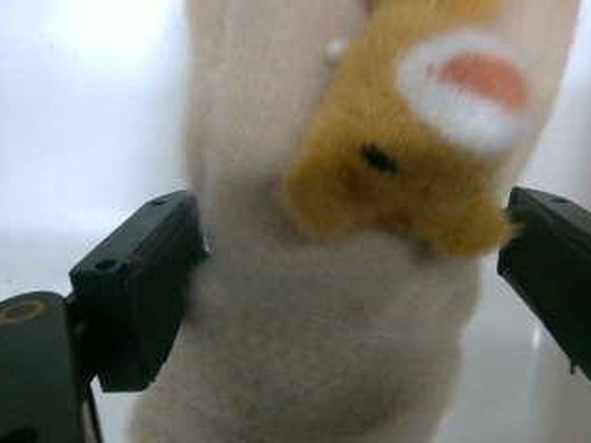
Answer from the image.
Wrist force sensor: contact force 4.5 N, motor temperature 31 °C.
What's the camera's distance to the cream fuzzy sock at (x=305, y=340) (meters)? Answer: 0.085 meters
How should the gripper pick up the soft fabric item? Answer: Pinch a fold of it gently
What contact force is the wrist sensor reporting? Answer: The contact force is 4.5 N.
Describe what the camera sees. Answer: A beige, fuzzy fabric item that looks like a sock lies on a smooth white surface. A golden-brown plush animal face with a white muzzle and a reddish nose is on it, appearing upside down. Black gripper fingers show at the left and right edges.
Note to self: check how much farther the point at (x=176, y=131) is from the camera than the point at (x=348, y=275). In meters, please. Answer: 0.036 meters
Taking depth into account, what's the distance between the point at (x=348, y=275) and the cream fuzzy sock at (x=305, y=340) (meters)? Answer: 0.017 meters
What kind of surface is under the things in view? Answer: A smooth white surface
